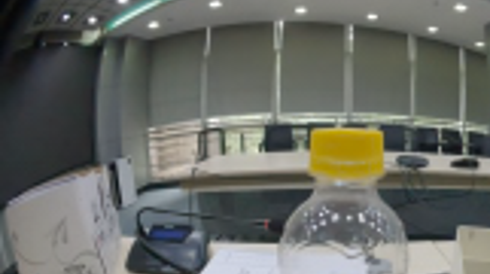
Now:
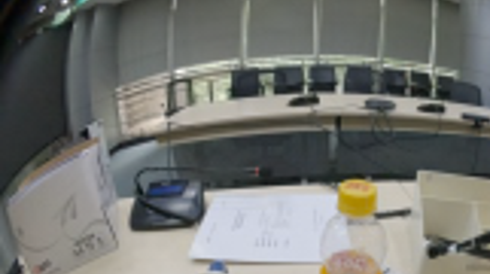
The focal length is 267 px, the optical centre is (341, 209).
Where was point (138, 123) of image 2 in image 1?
[170, 167]
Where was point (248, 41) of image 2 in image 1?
[281, 95]
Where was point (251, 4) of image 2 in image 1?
[283, 56]
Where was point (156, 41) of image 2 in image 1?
[189, 85]
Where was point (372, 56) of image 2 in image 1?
[404, 114]
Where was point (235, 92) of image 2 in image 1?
[268, 147]
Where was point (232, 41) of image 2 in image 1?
[265, 93]
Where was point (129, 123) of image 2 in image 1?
[160, 166]
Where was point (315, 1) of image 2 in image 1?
[345, 56]
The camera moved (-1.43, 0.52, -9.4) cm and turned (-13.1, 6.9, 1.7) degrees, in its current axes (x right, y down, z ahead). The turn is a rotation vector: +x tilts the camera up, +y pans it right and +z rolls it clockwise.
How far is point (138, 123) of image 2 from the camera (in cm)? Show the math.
Same point in image 1: (170, 167)
Lens distortion: too large to triangulate
Depth by eye ≈ 382.6 cm
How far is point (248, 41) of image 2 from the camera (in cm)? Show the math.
Same point in image 1: (281, 95)
Lens distortion: too large to triangulate
Depth by eye ≈ 390.0 cm
